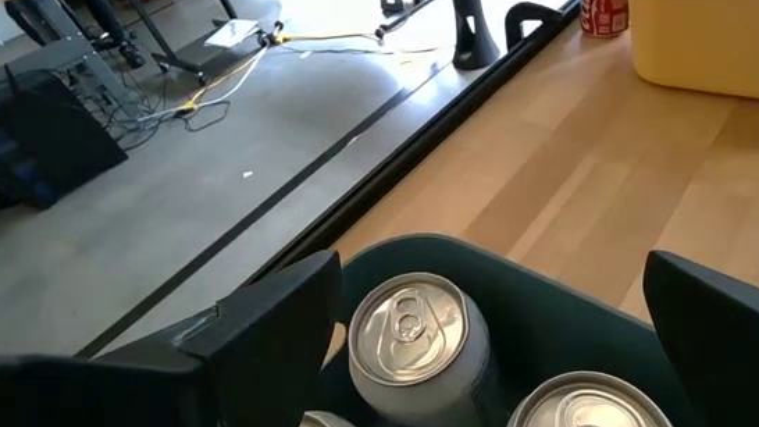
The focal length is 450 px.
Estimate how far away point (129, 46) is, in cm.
351.2
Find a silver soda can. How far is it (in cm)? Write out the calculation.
Position in the image: (420, 363)
Opposite edges: (351, 368), (488, 350)
Apparent size = √((488 - 351)² + (368 - 350)²) = 138 px
Physical size ≈ 5.9 cm
Depth = focal length · physical size / apparent size = 450 · 5.9 / 138 = 19.2 cm
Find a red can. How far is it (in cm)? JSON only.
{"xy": [602, 2], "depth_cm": 56.8}
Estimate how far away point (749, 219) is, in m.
0.347
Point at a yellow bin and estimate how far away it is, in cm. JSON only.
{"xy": [754, 28], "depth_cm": 39.2}
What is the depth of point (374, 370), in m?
0.188
